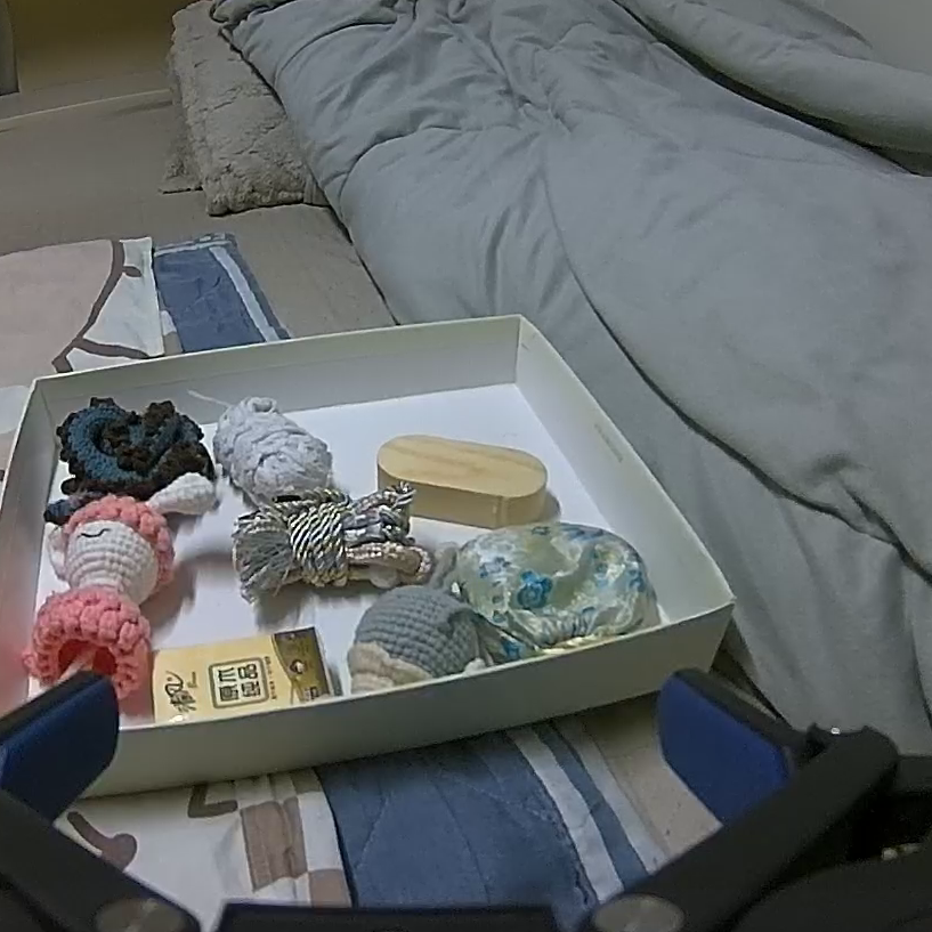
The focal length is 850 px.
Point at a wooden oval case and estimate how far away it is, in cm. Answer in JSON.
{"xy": [459, 481], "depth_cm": 43.9}
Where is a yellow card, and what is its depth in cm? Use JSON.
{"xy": [242, 681], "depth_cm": 33.1}
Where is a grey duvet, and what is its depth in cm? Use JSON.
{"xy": [778, 191], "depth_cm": 48.2}
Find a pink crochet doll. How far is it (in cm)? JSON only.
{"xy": [105, 578], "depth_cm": 36.0}
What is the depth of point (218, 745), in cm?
30.3
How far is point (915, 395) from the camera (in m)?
0.319
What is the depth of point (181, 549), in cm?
42.9
